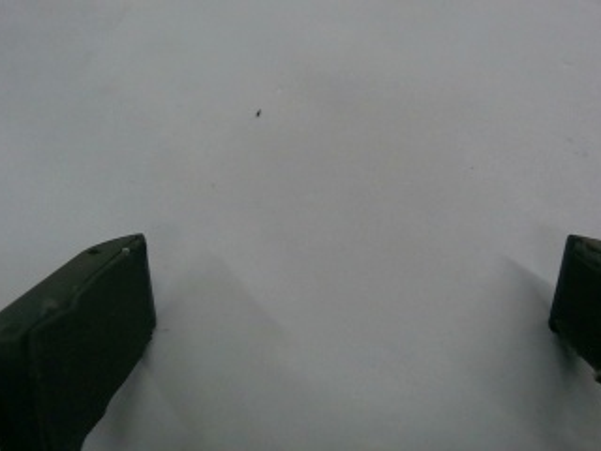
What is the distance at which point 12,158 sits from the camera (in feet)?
0.394

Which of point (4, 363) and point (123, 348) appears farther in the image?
point (123, 348)

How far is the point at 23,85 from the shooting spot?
0.438 ft

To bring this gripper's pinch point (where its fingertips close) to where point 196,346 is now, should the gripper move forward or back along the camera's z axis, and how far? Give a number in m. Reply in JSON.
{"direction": "back", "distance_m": 0.018}

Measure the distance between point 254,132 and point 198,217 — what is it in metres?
0.031

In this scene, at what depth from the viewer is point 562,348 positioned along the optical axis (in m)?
0.091

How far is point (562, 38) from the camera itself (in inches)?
5.30

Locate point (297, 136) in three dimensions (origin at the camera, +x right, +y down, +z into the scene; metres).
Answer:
(-0.001, -0.026, 0.120)

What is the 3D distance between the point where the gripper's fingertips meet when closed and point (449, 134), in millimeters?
46

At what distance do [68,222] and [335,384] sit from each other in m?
0.081

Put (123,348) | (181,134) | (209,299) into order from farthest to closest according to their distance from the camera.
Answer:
(181,134) → (209,299) → (123,348)

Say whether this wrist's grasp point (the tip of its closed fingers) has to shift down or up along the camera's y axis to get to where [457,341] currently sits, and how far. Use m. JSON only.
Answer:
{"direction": "down", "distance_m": 0.020}

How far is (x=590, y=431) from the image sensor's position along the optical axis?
8.3 centimetres

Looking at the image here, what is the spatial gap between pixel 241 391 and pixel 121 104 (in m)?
0.094

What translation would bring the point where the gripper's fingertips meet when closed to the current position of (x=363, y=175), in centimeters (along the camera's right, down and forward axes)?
(0.5, -2.0, 0.1)

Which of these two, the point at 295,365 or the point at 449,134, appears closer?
the point at 295,365

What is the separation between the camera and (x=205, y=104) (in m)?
0.127

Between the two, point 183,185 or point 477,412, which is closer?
point 477,412

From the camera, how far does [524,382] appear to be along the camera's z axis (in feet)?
0.289

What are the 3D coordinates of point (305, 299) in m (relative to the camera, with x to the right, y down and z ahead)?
(0.001, 0.018, 0.098)

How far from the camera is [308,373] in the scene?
91 mm

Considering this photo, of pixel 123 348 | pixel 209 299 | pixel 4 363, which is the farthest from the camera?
pixel 209 299

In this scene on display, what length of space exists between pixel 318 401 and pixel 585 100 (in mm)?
119

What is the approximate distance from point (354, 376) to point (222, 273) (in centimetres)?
4.0

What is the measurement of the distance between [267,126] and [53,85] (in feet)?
0.236

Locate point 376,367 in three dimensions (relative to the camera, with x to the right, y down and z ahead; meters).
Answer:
(0.017, 0.032, 0.091)

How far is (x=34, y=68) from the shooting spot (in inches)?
5.38
